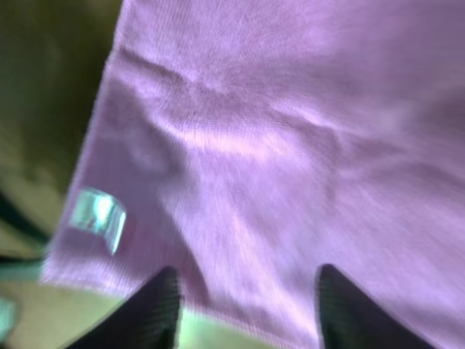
(1) distance left right from fingers to the purple cloth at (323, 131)? Write numbers in words.
Solution: right by four centimetres
